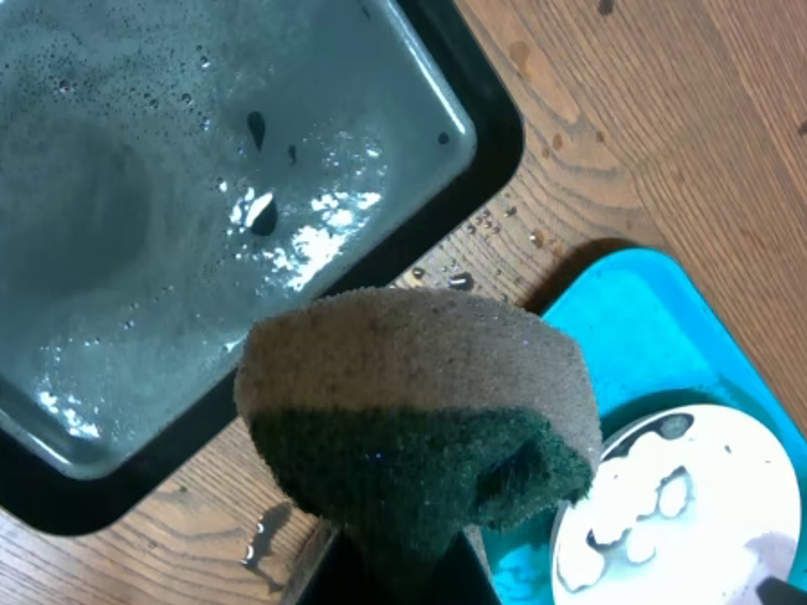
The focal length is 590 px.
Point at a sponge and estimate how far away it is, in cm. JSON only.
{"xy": [417, 402], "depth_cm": 6.8}
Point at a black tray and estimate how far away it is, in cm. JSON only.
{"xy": [63, 503], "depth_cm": 25.7}
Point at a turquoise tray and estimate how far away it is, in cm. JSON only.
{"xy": [665, 357], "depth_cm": 36.1}
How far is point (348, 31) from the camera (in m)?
0.25
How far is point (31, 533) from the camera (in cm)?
27.9
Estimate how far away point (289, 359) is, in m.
0.07
